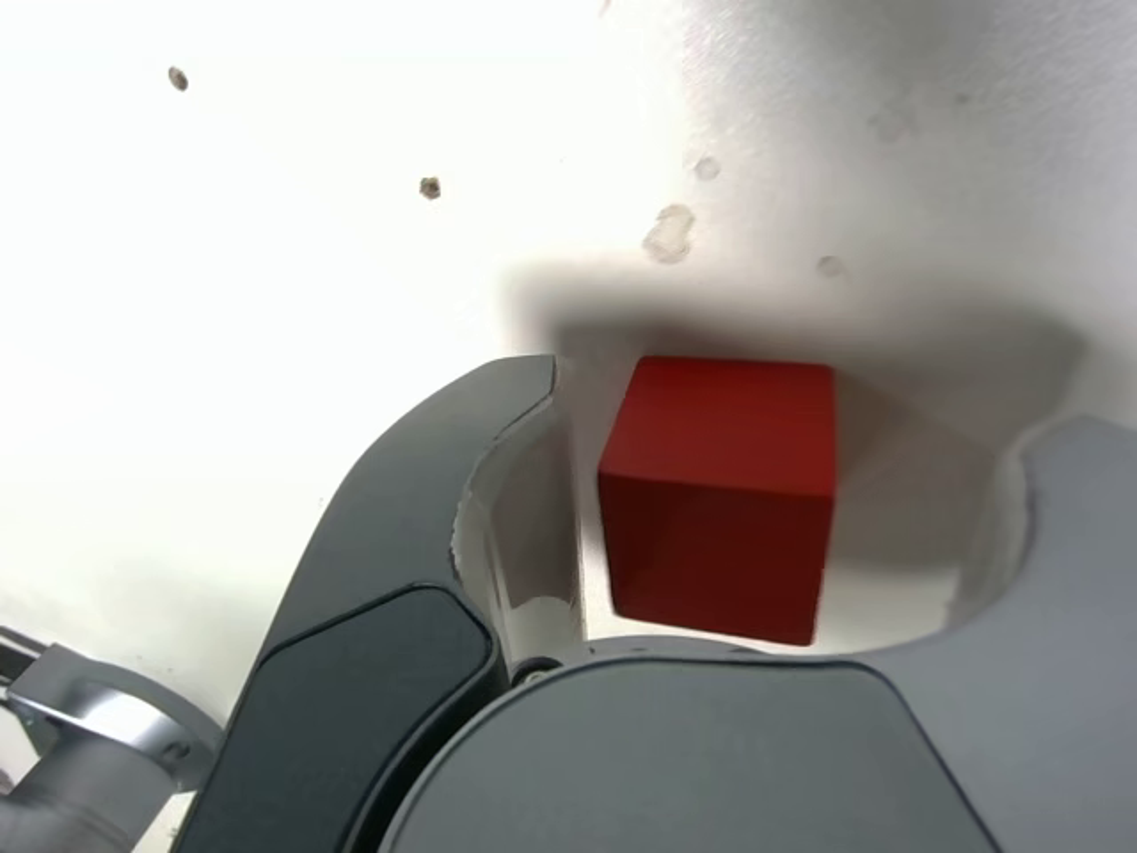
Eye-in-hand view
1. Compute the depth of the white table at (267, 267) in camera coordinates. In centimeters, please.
Approx. 16.7 cm
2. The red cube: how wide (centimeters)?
Approx. 3.8 cm
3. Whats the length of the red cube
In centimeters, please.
Approx. 5.3 cm
